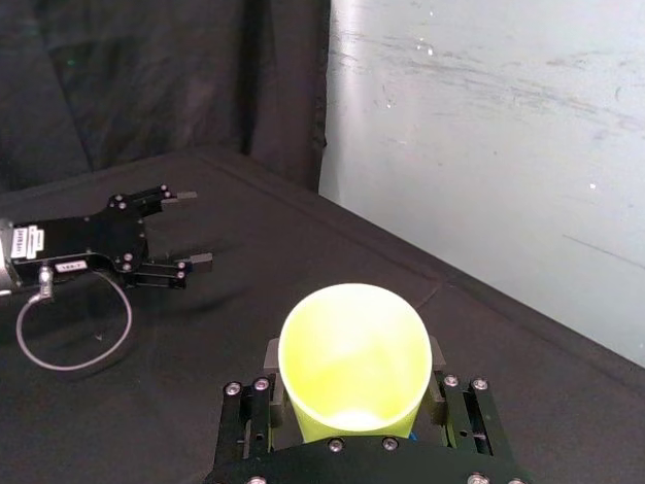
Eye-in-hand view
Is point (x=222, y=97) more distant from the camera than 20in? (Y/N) Y
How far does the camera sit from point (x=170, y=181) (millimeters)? 689mm
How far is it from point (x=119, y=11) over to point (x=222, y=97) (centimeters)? 21.8cm
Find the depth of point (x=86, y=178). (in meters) 0.701m
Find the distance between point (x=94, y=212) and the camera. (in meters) 0.605m
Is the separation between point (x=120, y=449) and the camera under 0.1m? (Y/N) N
